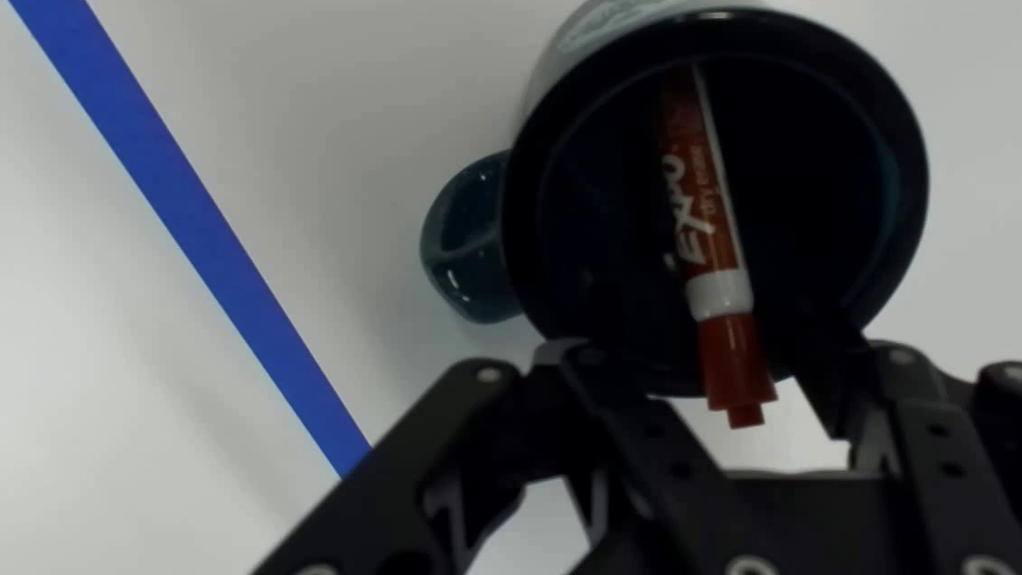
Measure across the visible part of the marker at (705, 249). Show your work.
True size ~ 1.6 cm
Edges: (676, 256), (739, 242)
Size in pixels = sqrt((739 - 676)**2 + (256 - 242)**2) = 65 px
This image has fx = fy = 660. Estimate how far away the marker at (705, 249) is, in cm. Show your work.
Distance = focal length * true size / size in pixels = 660 * 1.6 / 65 = 16.2 cm
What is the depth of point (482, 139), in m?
0.241
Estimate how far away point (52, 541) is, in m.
0.359
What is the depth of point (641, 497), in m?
0.084
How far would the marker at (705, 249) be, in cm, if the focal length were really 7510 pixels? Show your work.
Distance = focal length * true size / size in pixels = 7510 * 1.6 / 65 = 184.9 cm
